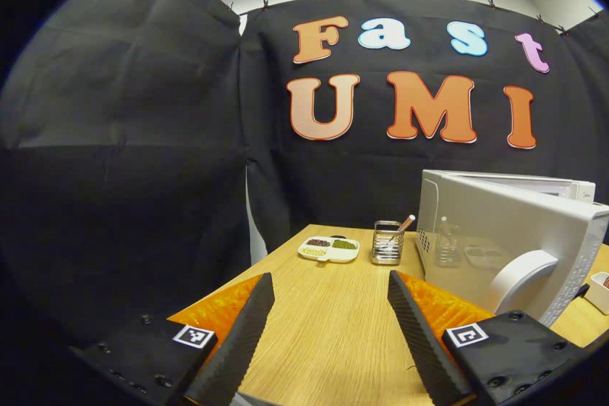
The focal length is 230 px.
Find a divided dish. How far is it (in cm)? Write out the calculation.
Pixel: (329, 248)
Opposite edges: (296, 249), (359, 249)
Size in pixels = 359 − 296 = 63 px
Actual size ≈ 17.4 cm
Distance from the camera = focal length × actual size ÷ size in pixels = 230 × 17.4 ÷ 63 = 63.5 cm
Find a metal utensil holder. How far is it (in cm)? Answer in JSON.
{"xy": [387, 242], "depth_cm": 55.7}
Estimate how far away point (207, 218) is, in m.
0.80
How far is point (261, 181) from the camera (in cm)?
105.1
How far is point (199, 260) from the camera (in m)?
0.74
